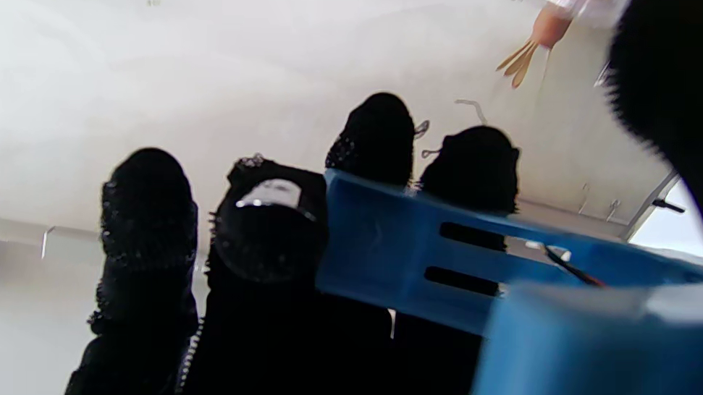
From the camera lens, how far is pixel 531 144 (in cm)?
81.6

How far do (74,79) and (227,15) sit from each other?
22.8cm

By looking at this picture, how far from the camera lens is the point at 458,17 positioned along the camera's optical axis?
0.637 m

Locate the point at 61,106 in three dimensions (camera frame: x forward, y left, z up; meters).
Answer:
(0.525, 0.408, 0.128)

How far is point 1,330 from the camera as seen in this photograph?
25.79 inches

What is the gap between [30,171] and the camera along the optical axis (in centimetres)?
55.1

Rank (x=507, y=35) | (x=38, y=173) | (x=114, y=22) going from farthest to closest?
(x=507, y=35)
(x=38, y=173)
(x=114, y=22)

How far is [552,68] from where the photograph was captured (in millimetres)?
748

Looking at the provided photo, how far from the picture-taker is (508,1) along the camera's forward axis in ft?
2.138

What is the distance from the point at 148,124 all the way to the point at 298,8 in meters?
0.281

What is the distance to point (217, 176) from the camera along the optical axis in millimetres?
645

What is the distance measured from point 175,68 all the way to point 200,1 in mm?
99

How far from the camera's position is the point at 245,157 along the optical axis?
0.644 m

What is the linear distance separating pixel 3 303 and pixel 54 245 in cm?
15.2

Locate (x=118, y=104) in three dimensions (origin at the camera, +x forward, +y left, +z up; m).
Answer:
(0.548, 0.338, 0.135)

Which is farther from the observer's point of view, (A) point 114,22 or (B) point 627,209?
(B) point 627,209

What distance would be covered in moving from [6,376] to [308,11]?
86.5 centimetres

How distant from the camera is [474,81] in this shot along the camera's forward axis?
707 millimetres

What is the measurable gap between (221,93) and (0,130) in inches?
12.10

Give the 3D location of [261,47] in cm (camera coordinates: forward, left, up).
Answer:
(56.9, 13.4, 22.1)

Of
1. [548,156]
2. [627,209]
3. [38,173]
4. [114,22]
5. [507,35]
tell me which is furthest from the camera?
[627,209]

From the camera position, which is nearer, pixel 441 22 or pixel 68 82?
pixel 68 82

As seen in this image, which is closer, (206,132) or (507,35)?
(206,132)
